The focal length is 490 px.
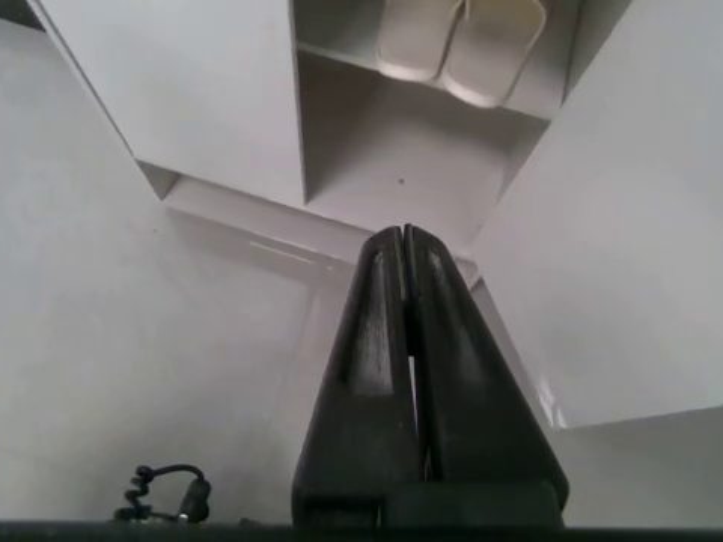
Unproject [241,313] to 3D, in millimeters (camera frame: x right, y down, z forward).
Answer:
(-192, 67, 783)

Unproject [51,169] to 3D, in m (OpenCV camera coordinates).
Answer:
(-0.551, -0.181, 0.874)

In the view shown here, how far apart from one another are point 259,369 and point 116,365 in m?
0.218

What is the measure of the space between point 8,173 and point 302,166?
582 mm

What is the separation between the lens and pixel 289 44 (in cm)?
48.5

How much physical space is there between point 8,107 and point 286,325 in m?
0.678

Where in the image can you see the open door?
[702,196]

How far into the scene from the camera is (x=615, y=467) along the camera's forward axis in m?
0.708

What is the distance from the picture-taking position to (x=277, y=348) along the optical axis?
765 mm

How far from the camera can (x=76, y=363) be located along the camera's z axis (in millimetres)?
754

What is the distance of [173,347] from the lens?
76.2 cm

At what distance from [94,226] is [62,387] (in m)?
0.267

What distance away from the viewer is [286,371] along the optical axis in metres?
0.753

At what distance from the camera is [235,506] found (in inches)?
27.42

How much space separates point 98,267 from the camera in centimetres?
80.4
